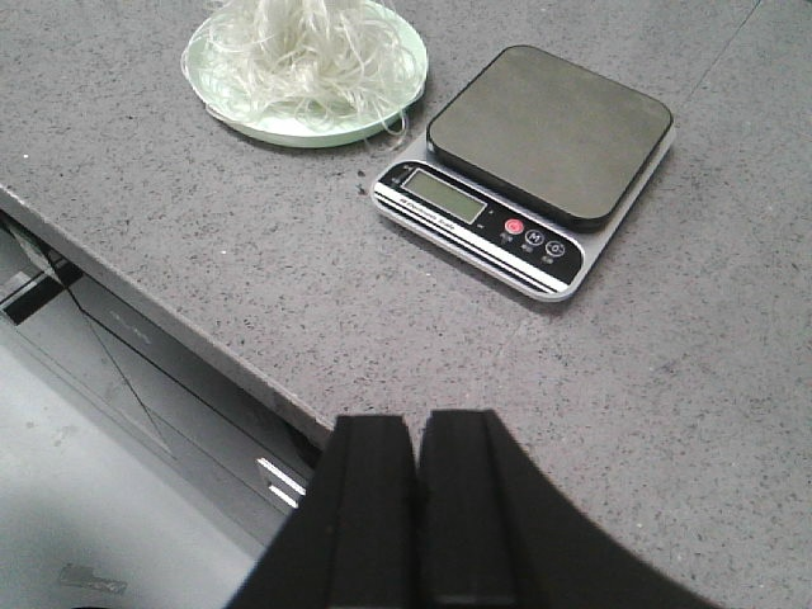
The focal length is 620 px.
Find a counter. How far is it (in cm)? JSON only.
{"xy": [711, 419], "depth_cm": 35.1}
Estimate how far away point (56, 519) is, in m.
1.134
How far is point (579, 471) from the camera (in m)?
0.328
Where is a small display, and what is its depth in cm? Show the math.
Position in the image: (438, 194)
Edge pixels: (409, 176), (479, 215)
Span in pixels = √((479 − 409)² + (215 − 176)²) = 80 px
Physical span ≈ 5.4 cm
Depth = focal length × physical span / span in pixels = 620 × 5.4 / 80 = 41.9 cm
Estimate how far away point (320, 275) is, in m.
0.388
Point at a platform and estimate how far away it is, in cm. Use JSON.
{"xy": [550, 131], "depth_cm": 42.7}
